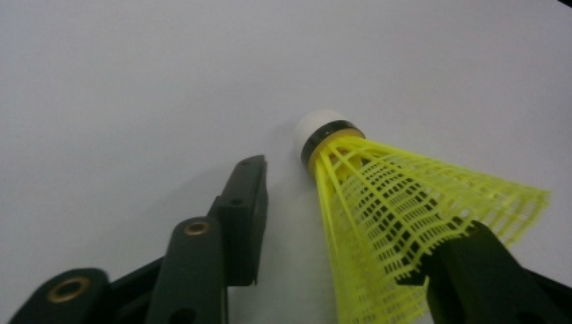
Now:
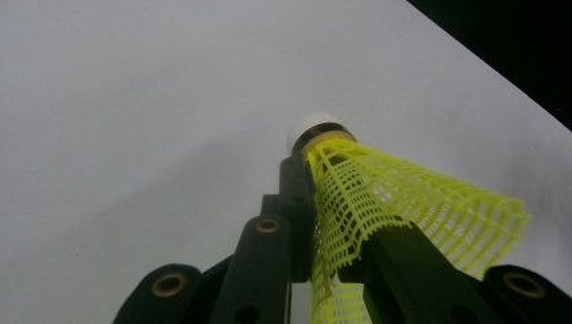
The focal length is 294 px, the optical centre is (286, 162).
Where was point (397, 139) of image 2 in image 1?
[522, 147]
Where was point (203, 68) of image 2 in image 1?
[262, 55]
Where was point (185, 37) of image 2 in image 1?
[245, 23]
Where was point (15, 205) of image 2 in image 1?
[25, 206]
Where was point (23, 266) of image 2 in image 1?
[15, 286]
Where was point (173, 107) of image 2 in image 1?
[223, 98]
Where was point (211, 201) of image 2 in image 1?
hidden
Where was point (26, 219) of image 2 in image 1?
[33, 224]
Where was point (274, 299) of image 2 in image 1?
on the gripper
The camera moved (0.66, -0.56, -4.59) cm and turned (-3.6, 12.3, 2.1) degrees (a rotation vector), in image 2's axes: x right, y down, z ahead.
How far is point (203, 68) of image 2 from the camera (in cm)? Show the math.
In image 1: (262, 55)
Lens distortion: small
Corrected for the turn = (262, 55) rotated by (3.6, -12.3, -2.1) degrees = (190, 30)
Disparity in y = 30 - 68 = -38 px
Pixels from centre = 30 - 162 = -132 px
Depth = (focal length * move down - pixels from centre * move ahead) / disparity = (294 * (-0.56) - (-132) * (-4.59)) / (-38) = (-164.64 - 605.88) / (-38) = -770.52 / (-38) = 20.3 cm
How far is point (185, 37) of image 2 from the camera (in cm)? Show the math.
In image 1: (245, 23)
Lens distortion: small
Corrected for the turn = (245, 23) rotated by (3.6, -12.3, -2.1) degrees = (169, -6)
Disparity in y = -6 - 37 = -43 px
Pixels from centre = -6 - 162 = -168 px
Depth = (focal length * move down - pixels from centre * move ahead) / disparity = (294 * (-0.56) - (-168) * (-4.59)) / (-43) = (-164.64 - 771.12) / (-43) = -935.76 / (-43) = 21.8 cm
